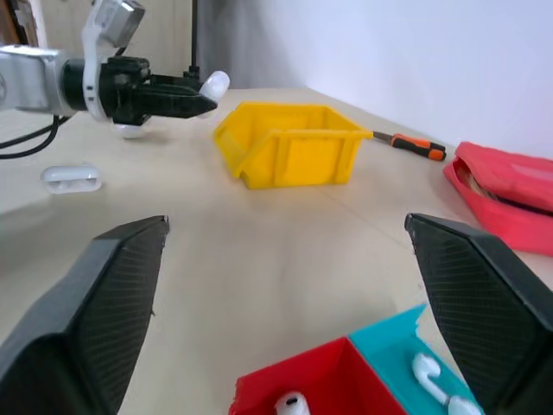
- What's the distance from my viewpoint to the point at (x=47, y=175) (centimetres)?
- 34.8 centimetres
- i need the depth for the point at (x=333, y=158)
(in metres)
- 0.454 metres
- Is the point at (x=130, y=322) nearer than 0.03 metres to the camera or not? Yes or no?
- no
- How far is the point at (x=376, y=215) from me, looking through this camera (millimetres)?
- 422 millimetres
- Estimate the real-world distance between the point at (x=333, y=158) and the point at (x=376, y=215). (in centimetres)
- 9.4 centimetres
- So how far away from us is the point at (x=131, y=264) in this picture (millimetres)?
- 76 millimetres
